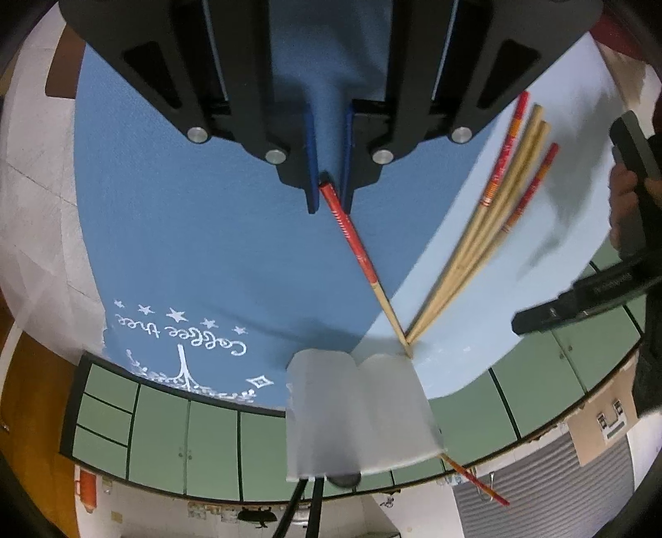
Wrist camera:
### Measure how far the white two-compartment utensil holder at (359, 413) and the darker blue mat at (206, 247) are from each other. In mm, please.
approx. 180 mm

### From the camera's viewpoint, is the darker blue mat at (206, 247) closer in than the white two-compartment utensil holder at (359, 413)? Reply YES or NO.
YES

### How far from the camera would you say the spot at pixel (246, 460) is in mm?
approx. 1262 mm

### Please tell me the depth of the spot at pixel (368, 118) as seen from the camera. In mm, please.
approx. 64 mm

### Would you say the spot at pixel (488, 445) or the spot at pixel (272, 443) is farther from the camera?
the spot at pixel (272, 443)

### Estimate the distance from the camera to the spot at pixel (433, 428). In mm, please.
approx. 197 mm

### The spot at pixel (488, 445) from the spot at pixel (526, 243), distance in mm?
approx. 1441 mm

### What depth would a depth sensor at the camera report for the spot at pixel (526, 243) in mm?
approx. 184 mm

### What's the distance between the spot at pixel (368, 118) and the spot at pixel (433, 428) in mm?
approx. 258 mm

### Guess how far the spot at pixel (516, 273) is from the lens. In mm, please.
approx. 210 mm

